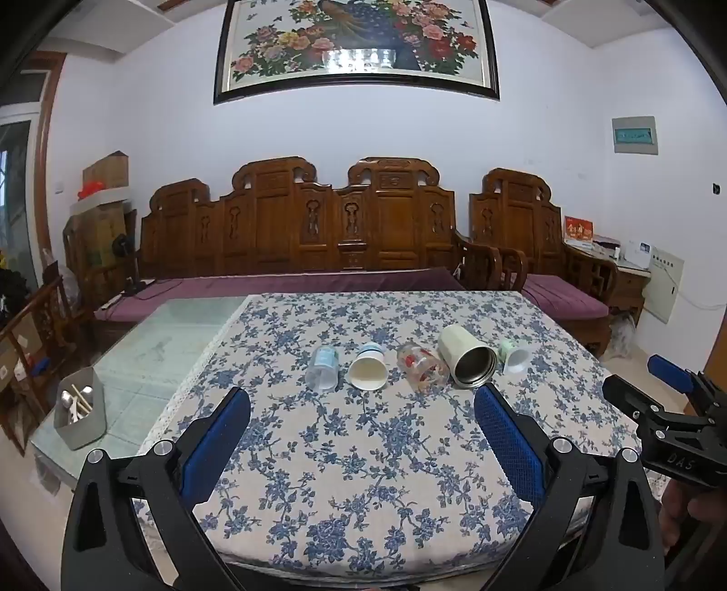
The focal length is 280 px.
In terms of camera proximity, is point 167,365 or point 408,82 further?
point 408,82

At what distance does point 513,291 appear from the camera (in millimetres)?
958

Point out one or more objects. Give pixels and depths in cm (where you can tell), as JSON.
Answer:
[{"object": "bare glass tabletop", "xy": [182, 328]}, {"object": "floral tablecloth", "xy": [364, 446], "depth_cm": 38.2}, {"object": "small white-green cup", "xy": [515, 357], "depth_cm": 51.3}, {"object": "cream steel tumbler", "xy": [468, 362]}, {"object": "white paper cup", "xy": [369, 372], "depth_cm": 49.2}, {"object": "clear plastic cup", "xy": [324, 367]}]

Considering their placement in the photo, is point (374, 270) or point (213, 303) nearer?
point (213, 303)

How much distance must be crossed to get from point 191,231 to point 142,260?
0.506 metres

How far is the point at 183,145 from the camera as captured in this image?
1340 mm

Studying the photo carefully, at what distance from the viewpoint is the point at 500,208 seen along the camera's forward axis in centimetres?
148.2

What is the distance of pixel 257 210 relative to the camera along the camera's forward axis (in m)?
1.490

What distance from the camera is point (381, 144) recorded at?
140.3 centimetres

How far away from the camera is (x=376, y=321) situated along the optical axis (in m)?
0.751

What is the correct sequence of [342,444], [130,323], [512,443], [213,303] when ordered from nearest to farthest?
[512,443] < [342,444] < [213,303] < [130,323]

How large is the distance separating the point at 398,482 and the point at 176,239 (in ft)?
6.134

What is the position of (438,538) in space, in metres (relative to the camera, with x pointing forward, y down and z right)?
(0.238, 0.271, 0.089)

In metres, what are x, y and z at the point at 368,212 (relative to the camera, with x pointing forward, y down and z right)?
(1.502, -0.537, 0.033)

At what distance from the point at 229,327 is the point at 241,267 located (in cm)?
95.4

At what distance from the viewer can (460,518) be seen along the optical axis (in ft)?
0.853

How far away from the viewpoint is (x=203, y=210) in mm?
1477

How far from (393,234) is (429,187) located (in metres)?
0.356
